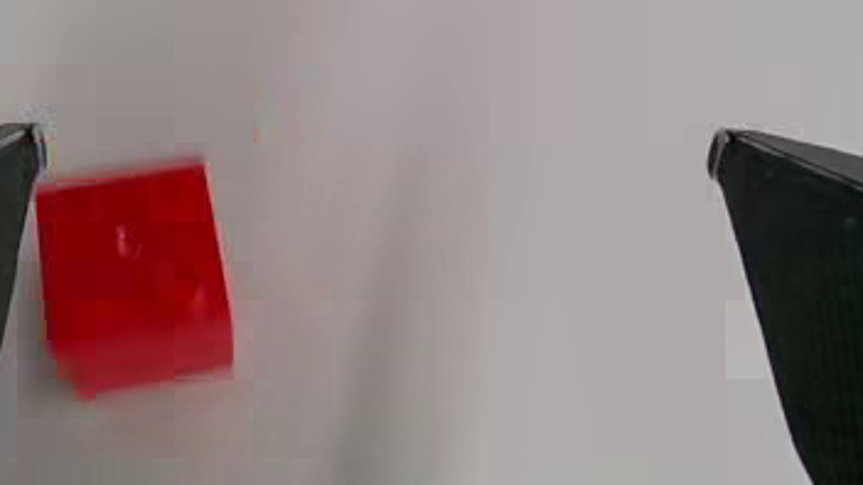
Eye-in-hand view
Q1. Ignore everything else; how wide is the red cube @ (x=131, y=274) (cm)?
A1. 2.9 cm

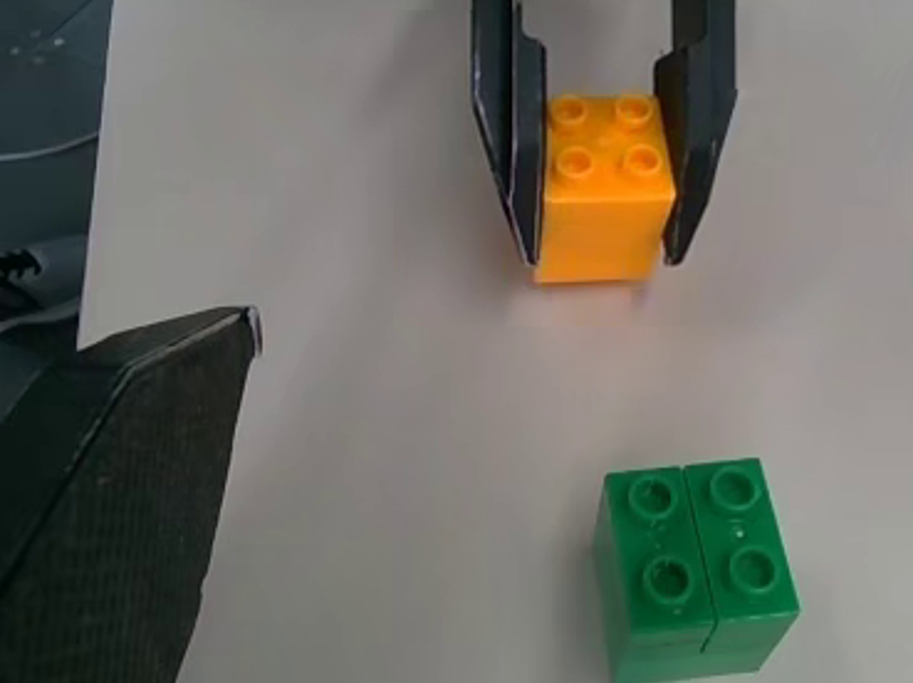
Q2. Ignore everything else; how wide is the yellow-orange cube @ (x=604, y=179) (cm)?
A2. 2.9 cm

